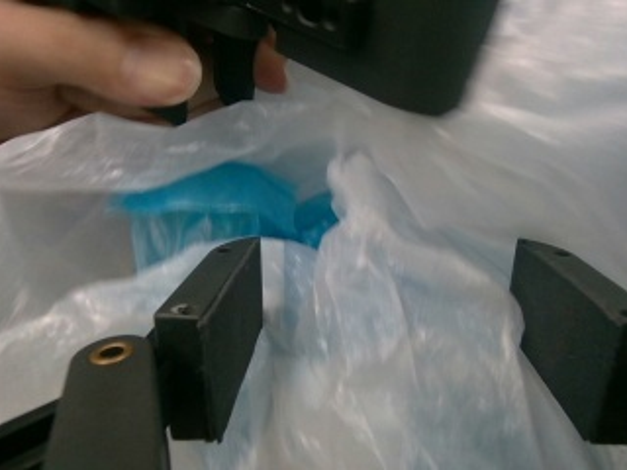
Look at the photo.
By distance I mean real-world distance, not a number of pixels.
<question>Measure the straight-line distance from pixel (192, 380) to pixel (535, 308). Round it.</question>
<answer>0.07 meters</answer>
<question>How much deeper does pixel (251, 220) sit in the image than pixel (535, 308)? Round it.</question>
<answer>0.05 meters</answer>
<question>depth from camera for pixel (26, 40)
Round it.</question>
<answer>0.10 meters</answer>
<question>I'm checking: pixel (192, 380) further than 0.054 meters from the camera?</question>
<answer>yes</answer>
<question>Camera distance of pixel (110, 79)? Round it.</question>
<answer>0.09 meters</answer>
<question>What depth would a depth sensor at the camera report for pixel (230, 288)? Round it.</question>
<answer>0.08 meters</answer>
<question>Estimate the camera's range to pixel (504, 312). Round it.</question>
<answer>0.10 meters</answer>
